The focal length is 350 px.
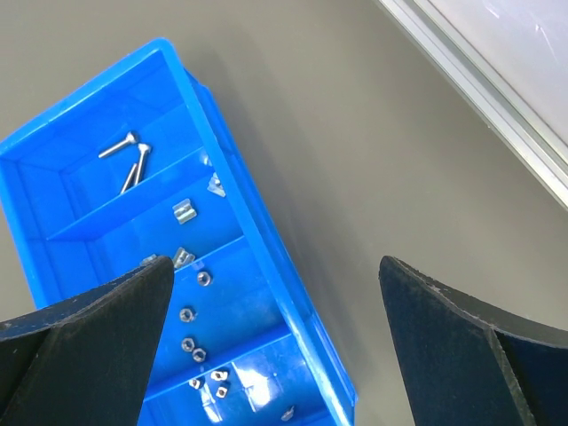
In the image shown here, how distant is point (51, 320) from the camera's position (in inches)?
3.13

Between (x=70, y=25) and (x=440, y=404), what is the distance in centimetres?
50.5

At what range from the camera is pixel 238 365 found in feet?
1.07

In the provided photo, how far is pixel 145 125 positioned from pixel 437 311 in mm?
350

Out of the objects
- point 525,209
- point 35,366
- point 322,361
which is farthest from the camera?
point 525,209

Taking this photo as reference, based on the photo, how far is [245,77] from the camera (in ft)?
1.14

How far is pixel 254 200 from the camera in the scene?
0.964 feet

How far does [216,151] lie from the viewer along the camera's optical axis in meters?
0.26

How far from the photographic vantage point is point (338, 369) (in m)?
0.28

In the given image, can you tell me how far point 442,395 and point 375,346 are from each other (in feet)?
0.74

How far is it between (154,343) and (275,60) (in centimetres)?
29.6

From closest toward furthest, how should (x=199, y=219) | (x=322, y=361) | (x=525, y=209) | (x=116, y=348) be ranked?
(x=116, y=348), (x=322, y=361), (x=525, y=209), (x=199, y=219)

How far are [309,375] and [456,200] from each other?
0.20 m

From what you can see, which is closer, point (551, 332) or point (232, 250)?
point (551, 332)

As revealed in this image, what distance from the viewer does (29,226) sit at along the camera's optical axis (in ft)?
0.99

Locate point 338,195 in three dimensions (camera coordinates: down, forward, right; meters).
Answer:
(-0.019, 0.319, 0.050)

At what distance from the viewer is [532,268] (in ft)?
0.93

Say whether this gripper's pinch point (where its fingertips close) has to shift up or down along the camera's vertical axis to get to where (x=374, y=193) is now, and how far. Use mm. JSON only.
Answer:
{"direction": "up", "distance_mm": 41}

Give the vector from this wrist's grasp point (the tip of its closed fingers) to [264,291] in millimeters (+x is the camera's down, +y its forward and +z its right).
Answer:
(50, 177, -14)

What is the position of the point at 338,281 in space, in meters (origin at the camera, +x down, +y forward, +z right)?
(0.059, 0.314, 0.049)

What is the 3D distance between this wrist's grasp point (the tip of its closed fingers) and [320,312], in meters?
0.18

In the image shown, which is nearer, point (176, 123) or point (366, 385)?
point (366, 385)

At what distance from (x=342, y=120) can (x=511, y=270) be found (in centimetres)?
19.4

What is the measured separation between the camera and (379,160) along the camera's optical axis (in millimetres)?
313

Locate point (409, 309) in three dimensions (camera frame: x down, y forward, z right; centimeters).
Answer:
(3.1, 11.4, 4.1)

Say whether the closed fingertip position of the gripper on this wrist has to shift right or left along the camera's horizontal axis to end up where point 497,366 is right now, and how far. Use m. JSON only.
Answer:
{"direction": "right", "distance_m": 0.046}

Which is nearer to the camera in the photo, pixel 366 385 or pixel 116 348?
pixel 116 348
